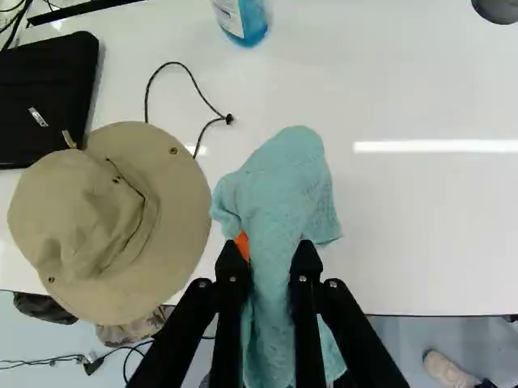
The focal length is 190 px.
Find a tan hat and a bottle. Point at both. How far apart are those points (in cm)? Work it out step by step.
Tan hat: at (108, 220), depth ≈ 23.6 cm
Bottle: at (241, 18), depth ≈ 29.6 cm
Offset across the image ≈ 34.5 cm
Depth offset = 29.6 − 23.6 = 6.0 cm
Straight-line distance = √(offset across the image² + depth offset²) = √(34.5² + 6.0²) = 35.0 cm
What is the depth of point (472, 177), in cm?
27.1
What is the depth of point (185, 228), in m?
0.29
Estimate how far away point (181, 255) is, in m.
0.28
